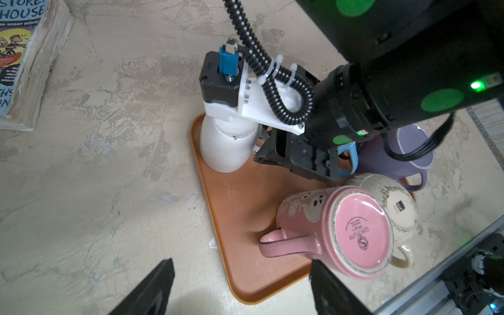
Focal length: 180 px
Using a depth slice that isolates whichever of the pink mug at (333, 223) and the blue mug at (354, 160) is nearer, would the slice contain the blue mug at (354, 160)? no
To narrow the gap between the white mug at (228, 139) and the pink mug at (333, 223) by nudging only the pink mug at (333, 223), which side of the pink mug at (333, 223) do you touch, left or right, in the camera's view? right
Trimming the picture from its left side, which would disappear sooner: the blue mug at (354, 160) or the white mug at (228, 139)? the white mug
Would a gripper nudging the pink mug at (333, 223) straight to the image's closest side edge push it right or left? right
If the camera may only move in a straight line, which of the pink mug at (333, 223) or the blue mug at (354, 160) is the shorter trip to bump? the pink mug
